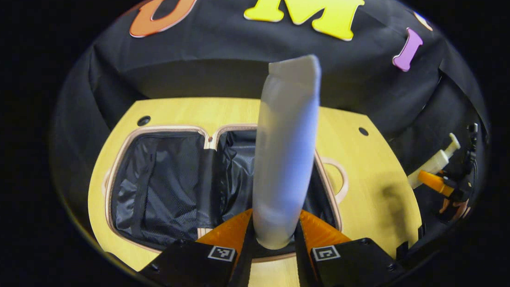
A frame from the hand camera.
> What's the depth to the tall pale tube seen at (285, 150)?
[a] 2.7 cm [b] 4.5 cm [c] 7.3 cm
[c] 7.3 cm
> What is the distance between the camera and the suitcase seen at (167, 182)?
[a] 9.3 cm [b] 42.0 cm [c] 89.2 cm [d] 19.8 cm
[d] 19.8 cm
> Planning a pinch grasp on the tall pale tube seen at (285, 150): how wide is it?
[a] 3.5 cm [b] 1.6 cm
[a] 3.5 cm
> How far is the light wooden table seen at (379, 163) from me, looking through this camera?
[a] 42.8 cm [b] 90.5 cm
[a] 42.8 cm
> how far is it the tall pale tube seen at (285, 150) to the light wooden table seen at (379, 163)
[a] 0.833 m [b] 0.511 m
[b] 0.511 m
